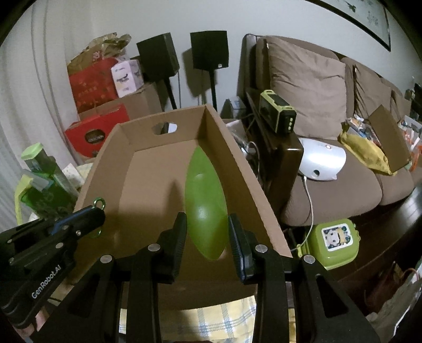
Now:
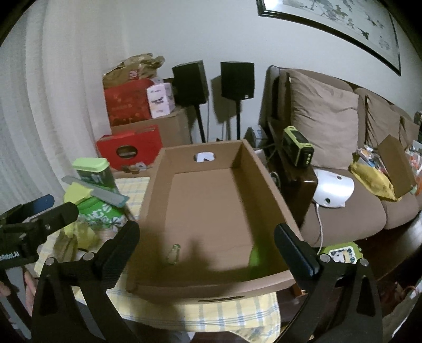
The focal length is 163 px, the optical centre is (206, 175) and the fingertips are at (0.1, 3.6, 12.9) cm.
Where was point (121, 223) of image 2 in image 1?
[68, 213]
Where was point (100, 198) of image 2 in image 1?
[38, 187]
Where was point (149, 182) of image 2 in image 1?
[94, 163]
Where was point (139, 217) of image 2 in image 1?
[76, 203]
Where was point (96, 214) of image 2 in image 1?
[40, 206]
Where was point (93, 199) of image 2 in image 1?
[33, 189]
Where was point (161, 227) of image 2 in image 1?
[112, 213]
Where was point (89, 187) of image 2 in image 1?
[31, 176]
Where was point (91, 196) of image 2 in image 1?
[31, 186]
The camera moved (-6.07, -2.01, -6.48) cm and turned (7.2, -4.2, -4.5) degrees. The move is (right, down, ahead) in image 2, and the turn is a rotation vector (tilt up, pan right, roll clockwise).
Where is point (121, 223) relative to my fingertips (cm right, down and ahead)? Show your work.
Match in image 1: (68, 213)
Lens distortion: too large to triangulate
Depth by eye ≈ 26.6 cm
Right of the camera ≈ -16.0 cm
Down from the camera ≈ 9.1 cm
From the fingertips = (right, down, depth) - fingertips = (-16.0, 9.1, 26.6) - (0.1, 3.6, 12.9) = (-16.1, 5.5, 13.7) cm
Between the fingers? no
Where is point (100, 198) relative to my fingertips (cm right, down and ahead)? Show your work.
Match in image 1: (38, 187)
Lens distortion: too large to triangulate
Depth by eye ≈ 19.8 cm
Right of the camera ≈ -15.5 cm
Down from the camera ≈ 3.5 cm
From the fingertips = (right, down, depth) - fingertips = (-15.5, 3.5, 19.8) - (0.1, 3.6, 12.9) = (-15.6, -0.1, 6.9) cm
Between the fingers? no
